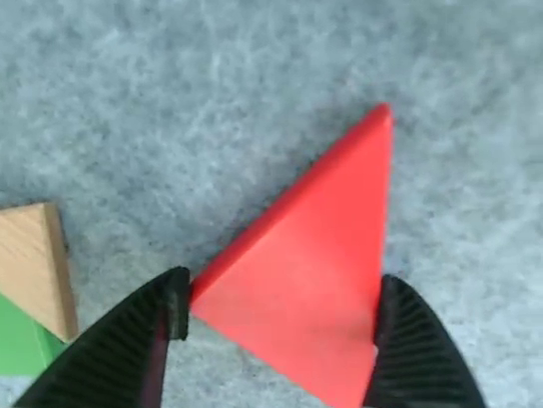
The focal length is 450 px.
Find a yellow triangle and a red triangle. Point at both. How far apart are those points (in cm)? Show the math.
Yellow triangle: at (11, 247), depth ~ 11.2 cm
Red triangle: at (290, 292), depth ~ 10.6 cm
Offset in the image plane ~ 6.9 cm
Depth offset = 11.2 - 10.6 = 0.6 cm
Distance = sqrt(offset in the image plane**2 + depth offset**2) = sqrt(6.9**2 + 0.6**2) = 6.9 cm
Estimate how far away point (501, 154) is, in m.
0.096
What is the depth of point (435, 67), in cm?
9.0
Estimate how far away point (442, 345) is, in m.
0.090
